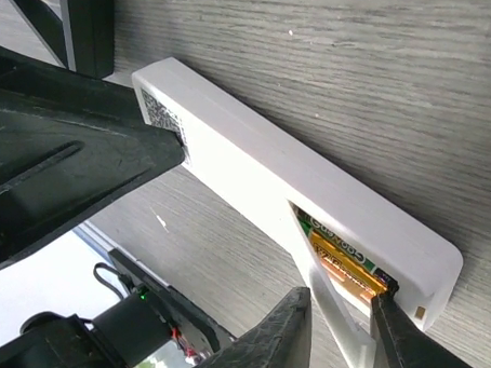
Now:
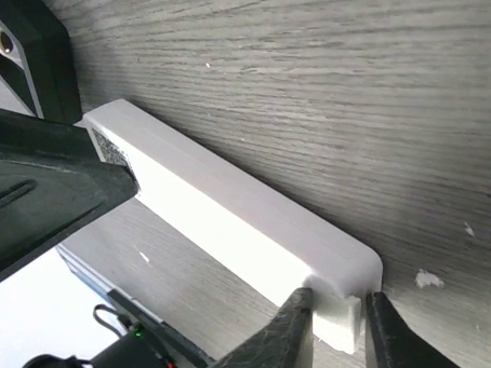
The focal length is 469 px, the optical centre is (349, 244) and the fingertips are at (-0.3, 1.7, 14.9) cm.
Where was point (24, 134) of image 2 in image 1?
[62, 89]
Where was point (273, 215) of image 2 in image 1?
[349, 199]
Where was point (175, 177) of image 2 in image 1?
[236, 149]
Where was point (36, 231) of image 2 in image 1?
[79, 195]
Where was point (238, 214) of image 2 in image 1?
[311, 196]
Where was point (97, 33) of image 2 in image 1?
out of view
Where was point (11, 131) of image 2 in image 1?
[48, 84]
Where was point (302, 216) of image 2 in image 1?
[379, 203]
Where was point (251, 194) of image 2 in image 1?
[321, 175]
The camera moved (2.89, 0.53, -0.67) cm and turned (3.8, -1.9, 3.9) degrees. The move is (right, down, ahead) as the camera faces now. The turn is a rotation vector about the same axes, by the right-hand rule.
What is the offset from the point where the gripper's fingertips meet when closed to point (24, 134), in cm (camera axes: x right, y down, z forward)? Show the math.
In image 1: (62, 89)
Lens distortion: small
Corrected for the turn = (62, 89) rotated by (-3.8, 1.9, -3.9) degrees = (79, 144)
Shift in x = 79 - 24 = 55 px
Pixels from centre = 79 - 349 = -270 px
Depth = (focal length · move right - pixels from centre · move ahead) / shift = (469 · 2.89 - (-270) · (-0.67)) / 55 = (1355.41 - 180.9) / 55 = 1174.51 / 55 = 21.4 cm
Right of the camera ≈ -15.0 cm
Down from the camera ≈ -5.1 cm
From the fingertips = (right, down, depth) - fingertips = (-15.0, -5.1, 21.4) - (-0.3, 1.7, 14.9) = (-14.7, -6.8, 6.5) cm
If I closed now, would that point be between the fingertips? no
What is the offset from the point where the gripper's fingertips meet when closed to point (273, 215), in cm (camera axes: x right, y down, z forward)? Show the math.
In image 1: (349, 199)
Lens distortion: small
Corrected for the turn = (349, 199) rotated by (-3.8, 1.9, -3.9) degrees = (363, 230)
Shift in x = 363 - 273 = 90 px
Pixels from centre = 363 - 349 = 14 px
Depth = (focal length · move right - pixels from centre · move ahead) / shift = (469 · 2.89 - 14 · (-0.67)) / 90 = (1355.41 - (-9.38)) / 90 = 1364.79 / 90 = 15.2 cm
Right of the camera = (x - centre x) · depth / focal length = (273 - 349) · 15.2 / 469 = -2.5 cm
Down from the camera = (y - centre y) · depth / focal length = (215 - 244) · 15.2 / 469 = -0.9 cm
From the fingertips = (right, down, depth) - fingertips = (-2.5, -0.9, 15.2) - (-0.3, 1.7, 14.9) = (-2.2, -2.6, 0.3) cm
If I closed now, would that point be between the fingertips? no
